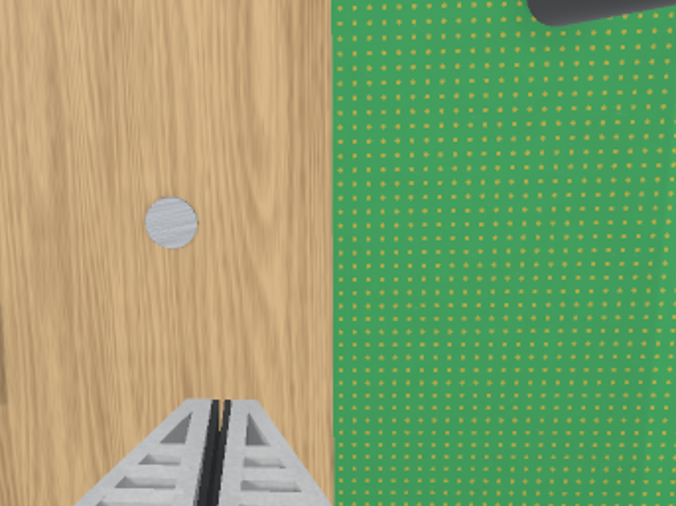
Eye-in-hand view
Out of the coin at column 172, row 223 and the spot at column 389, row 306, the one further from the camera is the spot at column 389, row 306.
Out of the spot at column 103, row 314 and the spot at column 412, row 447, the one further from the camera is the spot at column 412, row 447.
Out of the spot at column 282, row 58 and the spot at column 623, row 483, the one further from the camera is the spot at column 623, row 483.
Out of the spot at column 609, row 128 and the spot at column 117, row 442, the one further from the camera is the spot at column 609, row 128.
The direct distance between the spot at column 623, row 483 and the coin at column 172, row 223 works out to 1.204m.
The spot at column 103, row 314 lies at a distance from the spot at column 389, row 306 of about 0.942m.
